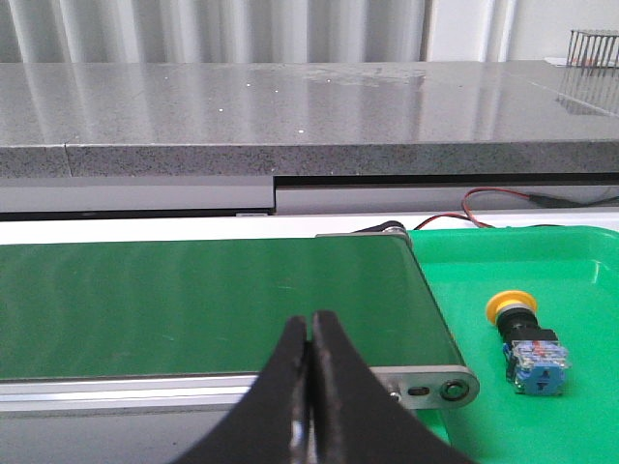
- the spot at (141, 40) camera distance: 97.7 cm
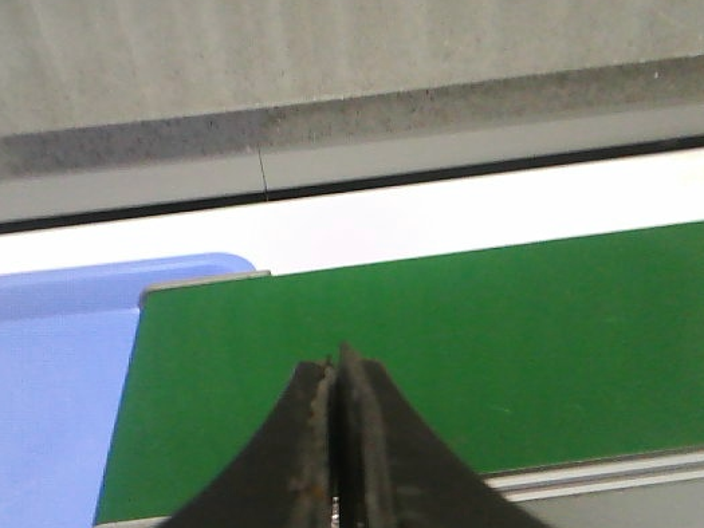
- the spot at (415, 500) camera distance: 7.2 cm
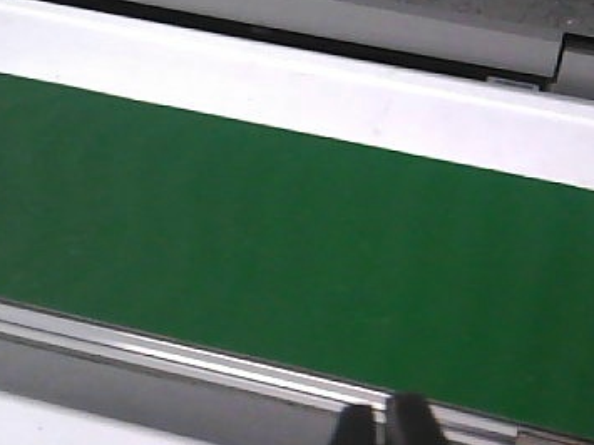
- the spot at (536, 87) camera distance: 58.5 cm
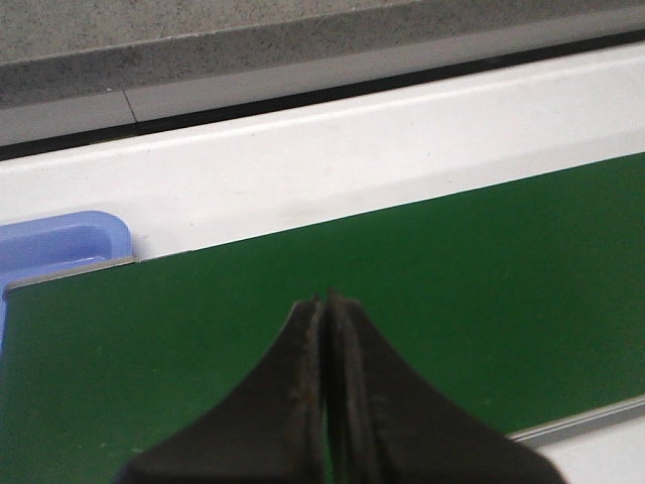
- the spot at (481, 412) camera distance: 25.3 cm
